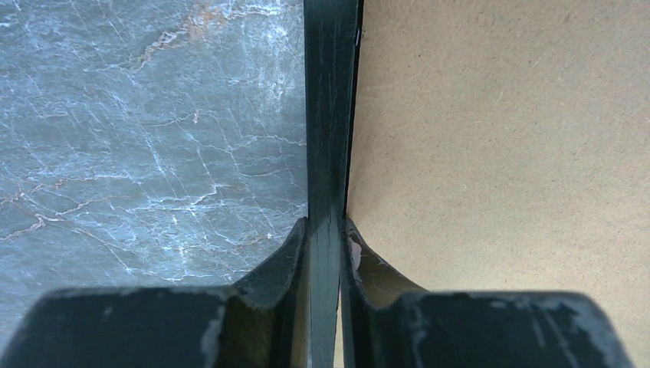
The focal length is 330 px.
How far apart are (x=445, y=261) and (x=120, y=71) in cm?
17.2

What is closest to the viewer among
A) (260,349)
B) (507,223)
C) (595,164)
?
(260,349)

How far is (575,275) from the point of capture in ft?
0.587

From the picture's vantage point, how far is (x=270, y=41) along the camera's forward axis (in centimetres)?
11.1

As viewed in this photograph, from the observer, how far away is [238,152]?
0.464 feet

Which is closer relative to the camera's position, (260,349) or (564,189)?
(260,349)

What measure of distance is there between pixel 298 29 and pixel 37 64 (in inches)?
3.90

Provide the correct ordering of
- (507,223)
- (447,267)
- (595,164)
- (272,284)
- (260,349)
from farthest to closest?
1. (447,267)
2. (507,223)
3. (595,164)
4. (272,284)
5. (260,349)

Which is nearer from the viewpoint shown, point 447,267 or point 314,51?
point 314,51

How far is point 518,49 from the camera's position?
0.108m

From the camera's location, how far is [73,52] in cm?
11.8

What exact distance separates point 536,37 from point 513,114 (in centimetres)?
2.7

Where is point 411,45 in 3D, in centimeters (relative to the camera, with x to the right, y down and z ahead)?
(2.7, -4.6, 10.9)

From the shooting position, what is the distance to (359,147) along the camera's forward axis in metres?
0.136

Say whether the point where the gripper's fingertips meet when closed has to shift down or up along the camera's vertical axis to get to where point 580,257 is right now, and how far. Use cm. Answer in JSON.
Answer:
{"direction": "down", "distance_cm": 1.9}

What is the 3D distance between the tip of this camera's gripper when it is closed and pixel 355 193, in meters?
0.020

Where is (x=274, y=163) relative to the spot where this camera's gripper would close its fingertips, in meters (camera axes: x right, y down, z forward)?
(-0.023, -0.028, -0.005)

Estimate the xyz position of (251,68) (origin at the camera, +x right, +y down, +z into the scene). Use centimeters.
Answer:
(-2.8, -4.1, 11.8)

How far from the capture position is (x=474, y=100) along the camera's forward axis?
120 mm

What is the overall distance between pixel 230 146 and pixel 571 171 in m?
0.143

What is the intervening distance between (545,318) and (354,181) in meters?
0.116

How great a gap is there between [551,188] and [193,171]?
158 mm

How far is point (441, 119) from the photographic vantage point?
0.125 metres

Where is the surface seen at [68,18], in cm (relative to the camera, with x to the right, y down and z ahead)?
(-8.8, -5.6, 11.1)

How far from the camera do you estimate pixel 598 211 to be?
0.149 metres

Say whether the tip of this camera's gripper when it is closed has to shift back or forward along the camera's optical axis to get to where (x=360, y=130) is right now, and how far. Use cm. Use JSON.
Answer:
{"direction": "back", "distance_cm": 1.8}

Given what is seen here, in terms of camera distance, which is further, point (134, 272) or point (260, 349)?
point (134, 272)
